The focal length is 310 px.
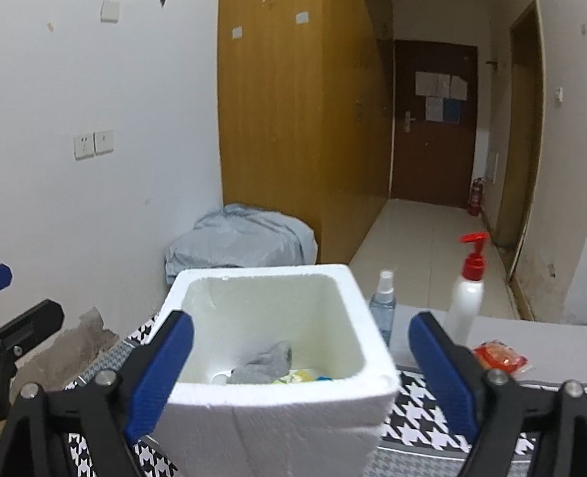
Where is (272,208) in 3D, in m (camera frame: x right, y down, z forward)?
(-0.109, -0.156, 1.591)

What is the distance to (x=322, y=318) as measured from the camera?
31.7 centimetres

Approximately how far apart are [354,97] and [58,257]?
1.772 meters

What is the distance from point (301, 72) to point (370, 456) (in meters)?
1.410

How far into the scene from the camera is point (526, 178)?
80.80 inches

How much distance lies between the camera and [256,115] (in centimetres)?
142.5

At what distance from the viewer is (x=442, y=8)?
2564 mm

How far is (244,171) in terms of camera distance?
5.194 ft

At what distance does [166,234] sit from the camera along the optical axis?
1.347 meters

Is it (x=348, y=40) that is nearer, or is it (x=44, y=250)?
(x=44, y=250)

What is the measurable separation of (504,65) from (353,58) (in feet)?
5.900

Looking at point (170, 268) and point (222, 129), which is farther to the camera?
point (222, 129)

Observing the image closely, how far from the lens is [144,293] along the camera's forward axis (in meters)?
1.257

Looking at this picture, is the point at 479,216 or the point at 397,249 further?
the point at 479,216

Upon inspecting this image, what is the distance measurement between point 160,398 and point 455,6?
4228mm

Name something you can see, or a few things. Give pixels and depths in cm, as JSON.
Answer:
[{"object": "white foam box", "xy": [279, 419], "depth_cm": 16.6}, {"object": "packet", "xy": [498, 355], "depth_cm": 33.7}, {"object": "grey soft cloth", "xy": [262, 363], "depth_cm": 32.6}, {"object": "spray bottle", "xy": [382, 307], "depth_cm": 37.9}, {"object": "table", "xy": [548, 334], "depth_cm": 37.1}, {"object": "pump bottle", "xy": [466, 290], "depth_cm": 30.1}]

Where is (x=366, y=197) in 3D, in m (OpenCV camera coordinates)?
(0.616, -0.341, 2.491)

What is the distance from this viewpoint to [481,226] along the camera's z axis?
2.850 m
